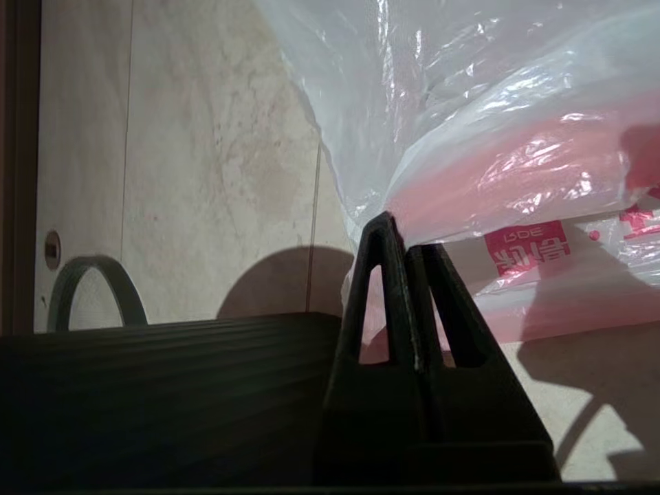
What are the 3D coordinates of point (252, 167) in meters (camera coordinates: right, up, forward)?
(-0.063, 0.066, 0.371)

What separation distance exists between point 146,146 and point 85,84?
0.19m

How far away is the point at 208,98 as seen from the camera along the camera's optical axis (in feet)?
1.35

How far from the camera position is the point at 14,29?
695 mm

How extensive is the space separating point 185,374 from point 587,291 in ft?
0.59

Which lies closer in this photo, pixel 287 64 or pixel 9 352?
pixel 9 352

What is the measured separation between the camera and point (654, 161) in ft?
0.57

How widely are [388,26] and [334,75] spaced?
0.156 feet

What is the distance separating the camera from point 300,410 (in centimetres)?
19.4

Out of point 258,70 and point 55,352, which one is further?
point 258,70

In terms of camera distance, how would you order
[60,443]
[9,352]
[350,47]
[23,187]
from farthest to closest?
[23,187], [350,47], [9,352], [60,443]

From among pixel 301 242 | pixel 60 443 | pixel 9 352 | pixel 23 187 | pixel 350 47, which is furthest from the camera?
pixel 23 187

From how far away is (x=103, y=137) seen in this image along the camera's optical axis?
1.847ft

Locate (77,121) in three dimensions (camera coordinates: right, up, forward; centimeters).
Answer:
(-33.6, 16.9, 61.6)

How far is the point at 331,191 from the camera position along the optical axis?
1.034 ft

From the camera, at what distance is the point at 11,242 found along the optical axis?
0.73 m

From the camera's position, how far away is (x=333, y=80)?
28.3 centimetres

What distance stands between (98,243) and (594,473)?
571 mm

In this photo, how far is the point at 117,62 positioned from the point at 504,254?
1.680 feet

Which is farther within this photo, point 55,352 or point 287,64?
point 287,64

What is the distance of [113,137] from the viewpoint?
54.6 centimetres

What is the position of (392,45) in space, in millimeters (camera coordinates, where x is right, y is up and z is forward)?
(36, 115, 249)

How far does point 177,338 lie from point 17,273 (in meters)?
0.67
